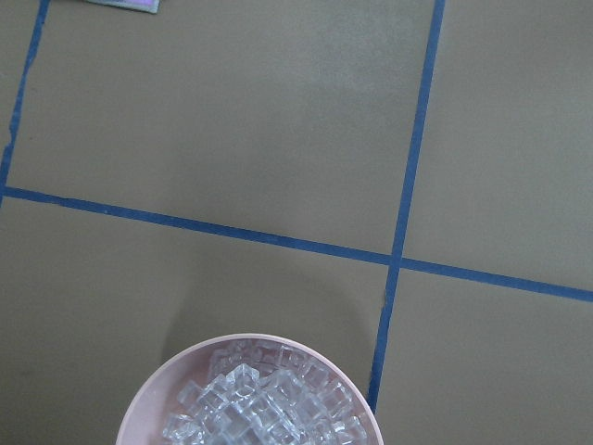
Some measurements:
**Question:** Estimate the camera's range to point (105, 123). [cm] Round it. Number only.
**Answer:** 43

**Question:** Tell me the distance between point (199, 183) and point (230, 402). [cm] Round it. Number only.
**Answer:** 21

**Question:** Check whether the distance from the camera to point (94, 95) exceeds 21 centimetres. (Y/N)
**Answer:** Y

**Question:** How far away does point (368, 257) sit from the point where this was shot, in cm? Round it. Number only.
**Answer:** 41

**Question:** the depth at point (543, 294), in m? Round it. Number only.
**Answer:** 0.41

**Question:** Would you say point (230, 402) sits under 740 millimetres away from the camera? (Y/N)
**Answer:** Y

